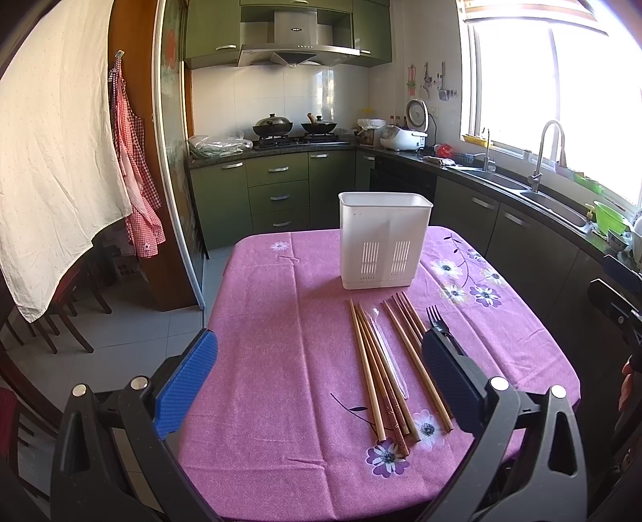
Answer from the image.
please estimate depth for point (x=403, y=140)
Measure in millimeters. 1466 millimeters
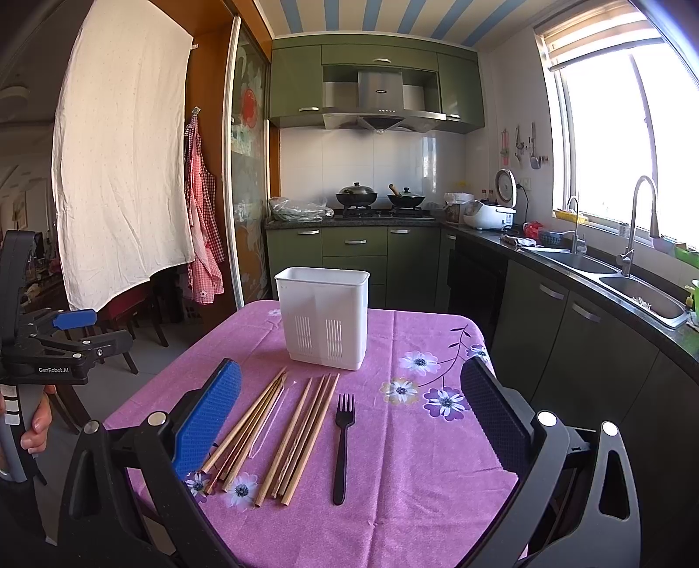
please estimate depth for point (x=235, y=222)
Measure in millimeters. 1365 millimeters
